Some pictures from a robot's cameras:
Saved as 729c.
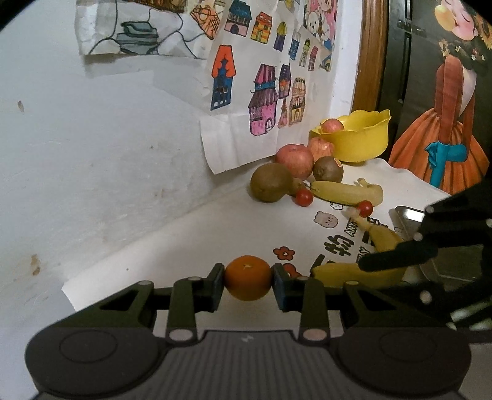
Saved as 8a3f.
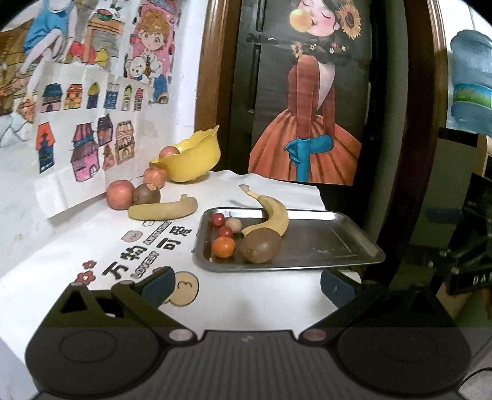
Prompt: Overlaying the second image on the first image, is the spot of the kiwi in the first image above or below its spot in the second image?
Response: above

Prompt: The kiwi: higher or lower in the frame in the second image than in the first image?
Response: lower

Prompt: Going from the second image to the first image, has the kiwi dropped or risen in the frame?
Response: risen

